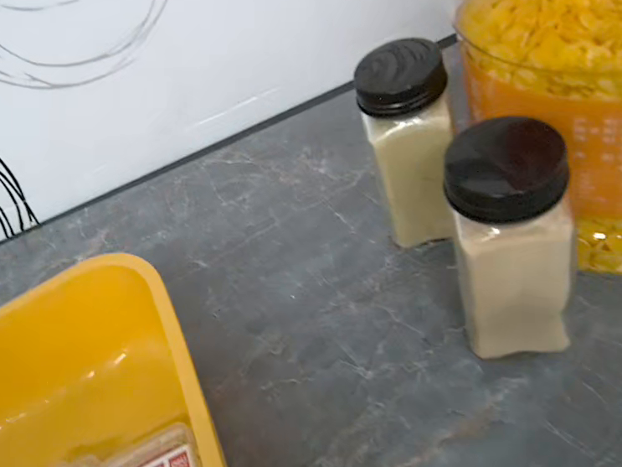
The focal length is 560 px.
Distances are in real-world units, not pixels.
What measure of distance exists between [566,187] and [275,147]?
0.258m

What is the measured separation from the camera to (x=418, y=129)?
28.6 cm

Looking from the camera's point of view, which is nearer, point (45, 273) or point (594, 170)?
point (594, 170)

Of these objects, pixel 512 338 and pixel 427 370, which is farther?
pixel 427 370

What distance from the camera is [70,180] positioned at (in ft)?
1.651

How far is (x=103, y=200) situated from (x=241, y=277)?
176 mm

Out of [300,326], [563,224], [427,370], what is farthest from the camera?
[300,326]

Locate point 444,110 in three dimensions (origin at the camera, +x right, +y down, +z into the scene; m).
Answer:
(0.061, -0.055, 0.286)

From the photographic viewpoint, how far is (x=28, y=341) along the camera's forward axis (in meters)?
0.318

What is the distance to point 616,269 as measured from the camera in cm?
29.1

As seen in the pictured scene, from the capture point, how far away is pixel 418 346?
1.010 feet

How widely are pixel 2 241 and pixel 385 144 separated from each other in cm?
42.1

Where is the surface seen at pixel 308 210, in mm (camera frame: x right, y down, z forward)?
(-5, -14, 394)

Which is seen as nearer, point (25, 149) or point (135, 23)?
point (135, 23)

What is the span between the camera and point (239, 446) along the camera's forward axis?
0.976ft

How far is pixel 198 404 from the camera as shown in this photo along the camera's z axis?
0.234 meters

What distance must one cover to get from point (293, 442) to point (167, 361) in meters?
0.092

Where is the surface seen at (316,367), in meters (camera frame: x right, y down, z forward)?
(0.000, 0.069, 0.316)

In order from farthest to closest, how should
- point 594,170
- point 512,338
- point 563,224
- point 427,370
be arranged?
point 427,370 → point 512,338 → point 594,170 → point 563,224

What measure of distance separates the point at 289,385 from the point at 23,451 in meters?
0.170

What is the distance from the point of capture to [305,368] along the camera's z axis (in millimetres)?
317

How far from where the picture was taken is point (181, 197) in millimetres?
444

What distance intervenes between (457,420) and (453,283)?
0.074 m
